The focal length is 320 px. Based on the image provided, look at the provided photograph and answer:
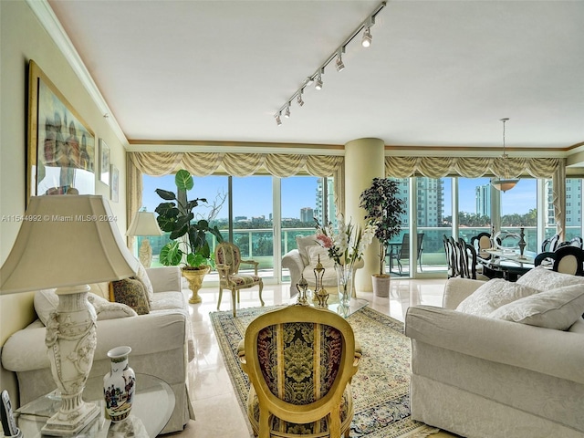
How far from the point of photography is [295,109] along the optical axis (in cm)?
401

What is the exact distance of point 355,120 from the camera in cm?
453

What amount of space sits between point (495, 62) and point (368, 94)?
3.89 ft

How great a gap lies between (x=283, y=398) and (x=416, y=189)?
6066mm

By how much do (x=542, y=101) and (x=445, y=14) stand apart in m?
2.59

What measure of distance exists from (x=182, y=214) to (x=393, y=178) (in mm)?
4151

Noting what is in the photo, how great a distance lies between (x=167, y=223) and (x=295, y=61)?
3.39 m

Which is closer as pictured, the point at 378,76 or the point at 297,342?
the point at 297,342

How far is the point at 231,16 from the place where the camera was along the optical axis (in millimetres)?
2119

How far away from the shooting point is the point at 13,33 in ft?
5.43

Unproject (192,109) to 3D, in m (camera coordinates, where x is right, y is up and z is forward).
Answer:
(-1.21, 1.34, 3.94)

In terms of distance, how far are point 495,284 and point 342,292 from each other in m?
1.45

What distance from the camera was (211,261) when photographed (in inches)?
227

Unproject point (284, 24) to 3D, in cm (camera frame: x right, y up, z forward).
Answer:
(-5, 134, 221)

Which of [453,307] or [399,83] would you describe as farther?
[399,83]

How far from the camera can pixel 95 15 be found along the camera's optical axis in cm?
208

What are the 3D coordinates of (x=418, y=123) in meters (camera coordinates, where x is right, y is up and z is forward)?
(1.83, 1.38, 4.67)

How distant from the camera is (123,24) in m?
2.18

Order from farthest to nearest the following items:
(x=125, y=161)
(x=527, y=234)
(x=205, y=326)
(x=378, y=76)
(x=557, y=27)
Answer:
(x=527, y=234)
(x=125, y=161)
(x=205, y=326)
(x=378, y=76)
(x=557, y=27)

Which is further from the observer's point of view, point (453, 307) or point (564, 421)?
point (453, 307)

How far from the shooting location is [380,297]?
16.9 ft

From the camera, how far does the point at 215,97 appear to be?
3551 millimetres

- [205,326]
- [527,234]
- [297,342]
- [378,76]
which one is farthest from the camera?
[527,234]
